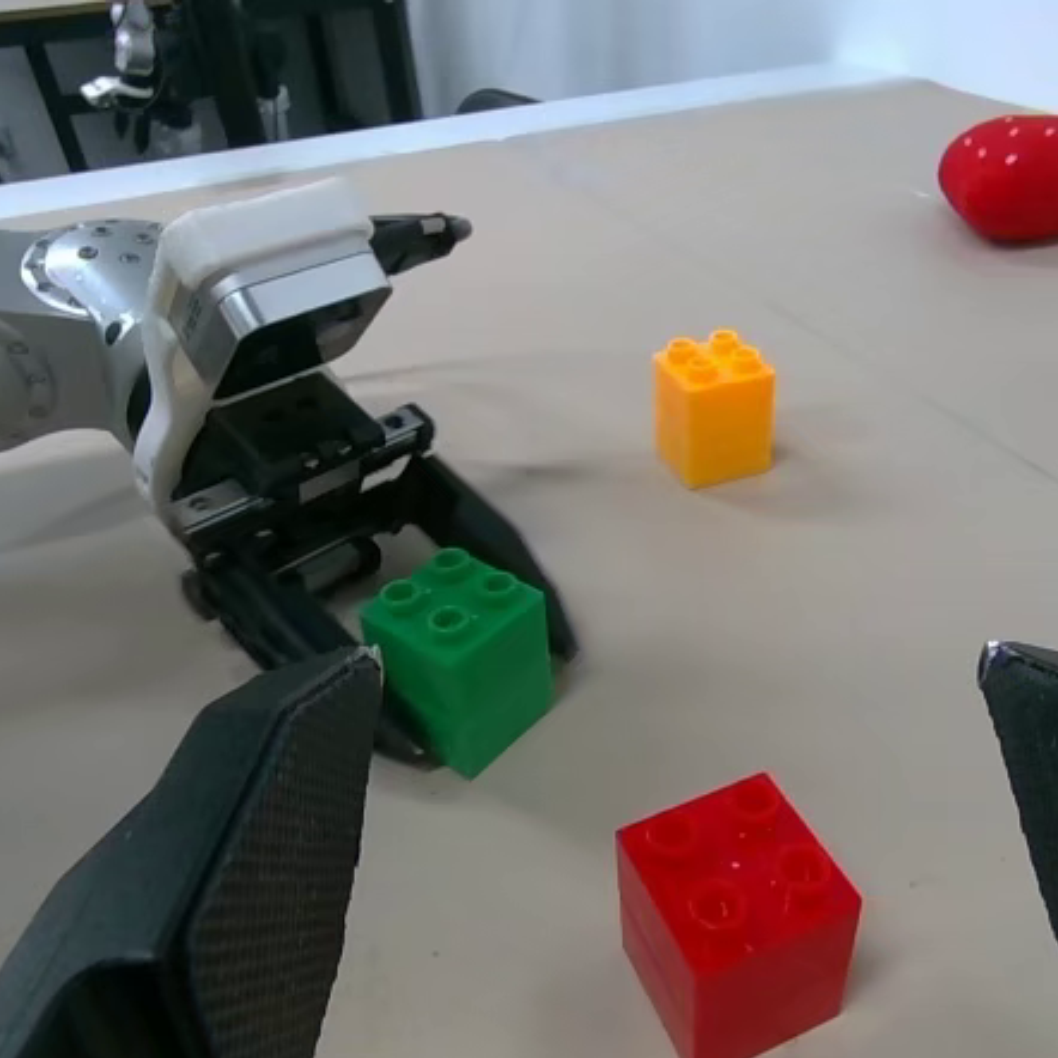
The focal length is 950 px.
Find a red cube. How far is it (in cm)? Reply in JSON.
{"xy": [738, 920], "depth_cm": 14.8}
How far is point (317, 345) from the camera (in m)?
0.226
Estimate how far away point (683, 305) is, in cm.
43.7
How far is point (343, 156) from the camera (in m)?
0.731
